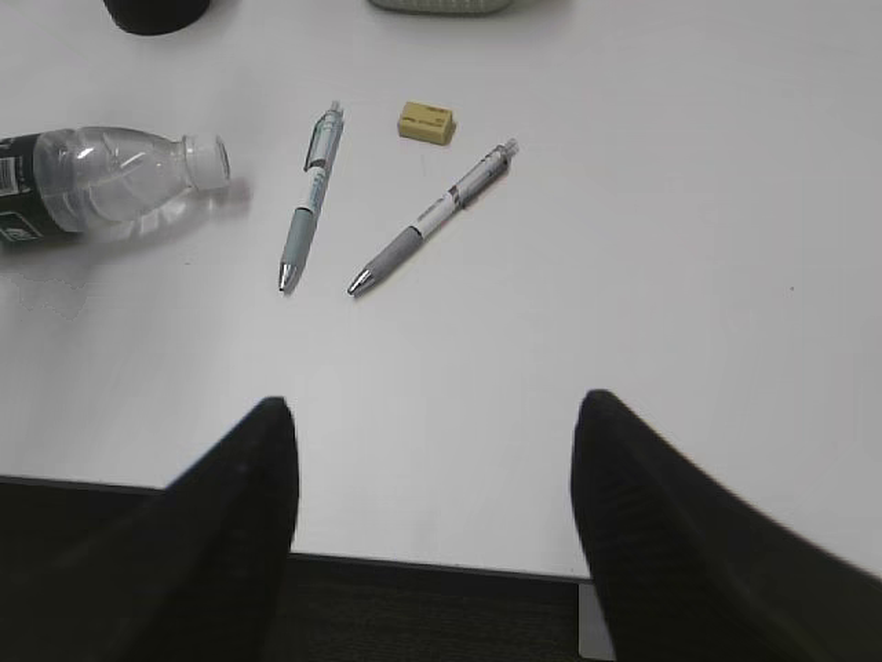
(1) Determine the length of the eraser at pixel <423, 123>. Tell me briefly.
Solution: Roughly 0.035 metres.
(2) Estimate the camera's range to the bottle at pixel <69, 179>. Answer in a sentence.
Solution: The depth is 0.373 metres.
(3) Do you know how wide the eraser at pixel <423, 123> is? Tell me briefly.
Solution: Something like 0.023 metres.
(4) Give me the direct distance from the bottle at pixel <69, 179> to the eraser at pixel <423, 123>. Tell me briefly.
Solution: Around 0.207 metres, point to point.
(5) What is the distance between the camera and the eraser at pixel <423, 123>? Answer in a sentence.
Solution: I'd estimate 0.432 metres.
